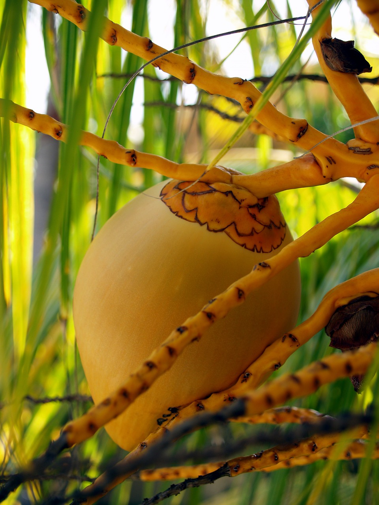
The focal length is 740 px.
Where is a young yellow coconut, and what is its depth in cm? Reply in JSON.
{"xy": [176, 287], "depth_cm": 53.7}
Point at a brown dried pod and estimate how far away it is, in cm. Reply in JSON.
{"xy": [344, 57], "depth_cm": 50.0}
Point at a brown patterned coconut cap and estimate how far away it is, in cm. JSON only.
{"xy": [229, 212], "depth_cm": 56.3}
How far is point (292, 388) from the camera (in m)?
0.388
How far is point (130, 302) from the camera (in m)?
0.545
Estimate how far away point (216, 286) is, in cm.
53.7
